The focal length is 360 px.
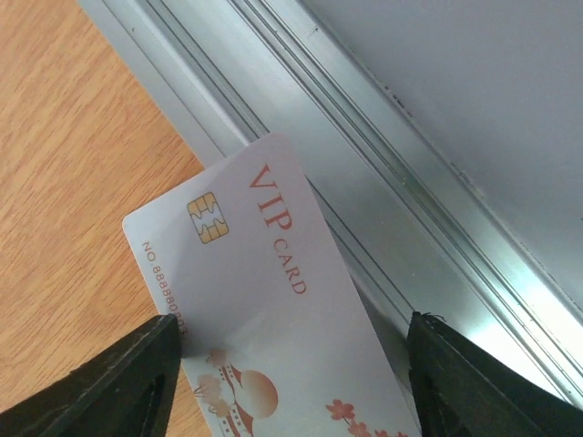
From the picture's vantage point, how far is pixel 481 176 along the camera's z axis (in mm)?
115

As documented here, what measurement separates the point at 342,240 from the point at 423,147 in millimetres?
41

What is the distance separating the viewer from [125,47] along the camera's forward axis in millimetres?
99

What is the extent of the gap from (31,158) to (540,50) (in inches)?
6.25

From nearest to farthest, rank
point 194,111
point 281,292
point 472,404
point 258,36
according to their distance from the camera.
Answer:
1. point 472,404
2. point 281,292
3. point 194,111
4. point 258,36

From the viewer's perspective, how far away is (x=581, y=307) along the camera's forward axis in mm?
110

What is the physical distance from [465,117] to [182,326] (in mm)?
106

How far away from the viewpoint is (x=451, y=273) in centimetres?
11.9

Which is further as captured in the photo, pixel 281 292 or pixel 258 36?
pixel 258 36

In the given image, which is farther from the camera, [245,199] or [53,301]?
[53,301]

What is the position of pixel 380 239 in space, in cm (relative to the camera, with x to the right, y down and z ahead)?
(3.2, 0.8, 12.4)

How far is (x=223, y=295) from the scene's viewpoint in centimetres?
8.9

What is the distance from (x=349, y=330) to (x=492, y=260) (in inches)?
2.47

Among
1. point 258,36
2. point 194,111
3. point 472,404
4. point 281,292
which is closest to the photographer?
point 472,404

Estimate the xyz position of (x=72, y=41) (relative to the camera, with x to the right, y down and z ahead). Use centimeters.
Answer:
(-6.2, -5.0, 10.1)

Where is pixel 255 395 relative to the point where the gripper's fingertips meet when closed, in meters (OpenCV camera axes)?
(-0.009, 0.011, -0.006)

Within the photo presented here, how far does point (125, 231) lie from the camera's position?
0.098m

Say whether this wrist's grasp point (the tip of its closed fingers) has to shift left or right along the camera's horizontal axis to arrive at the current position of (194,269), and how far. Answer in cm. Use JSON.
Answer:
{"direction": "left", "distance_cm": 2.4}

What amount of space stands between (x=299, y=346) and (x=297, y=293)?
13 millimetres

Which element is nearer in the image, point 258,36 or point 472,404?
point 472,404

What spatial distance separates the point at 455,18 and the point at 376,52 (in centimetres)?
2.6

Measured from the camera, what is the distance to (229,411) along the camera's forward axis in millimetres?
93

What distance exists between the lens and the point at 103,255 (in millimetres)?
103

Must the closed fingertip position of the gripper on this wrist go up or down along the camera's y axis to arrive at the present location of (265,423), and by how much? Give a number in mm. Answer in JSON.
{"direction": "down", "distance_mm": 19}

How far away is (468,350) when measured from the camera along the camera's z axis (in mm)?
73

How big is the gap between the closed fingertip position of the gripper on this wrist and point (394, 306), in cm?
4.5

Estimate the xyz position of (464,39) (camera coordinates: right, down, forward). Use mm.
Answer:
(56, -56, 112)
